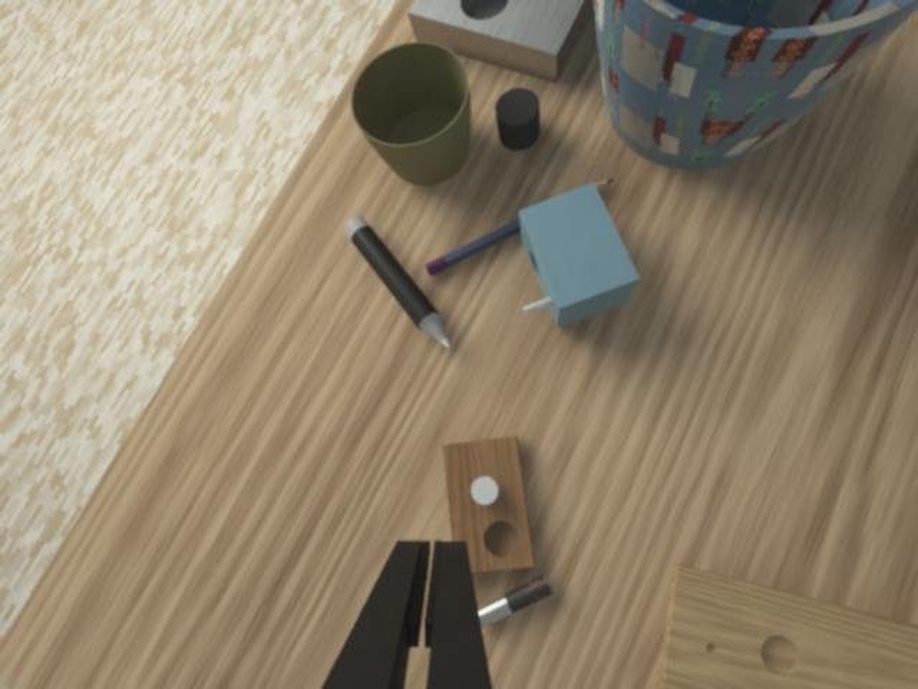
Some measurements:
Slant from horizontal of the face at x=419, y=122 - 0 degrees
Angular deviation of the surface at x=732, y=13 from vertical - 13 degrees
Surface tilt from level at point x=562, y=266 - 0 degrees
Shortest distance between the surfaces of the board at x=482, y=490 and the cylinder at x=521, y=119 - 19.6 centimeters
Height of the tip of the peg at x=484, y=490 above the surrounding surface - 1.0 centimeters
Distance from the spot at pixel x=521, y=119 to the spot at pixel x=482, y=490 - 23.2 centimeters
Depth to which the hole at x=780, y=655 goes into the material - 0.4 centimeters
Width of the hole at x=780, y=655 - 1.8 centimeters
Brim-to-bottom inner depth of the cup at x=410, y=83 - 5.0 centimeters
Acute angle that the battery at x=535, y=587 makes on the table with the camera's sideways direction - 26 degrees
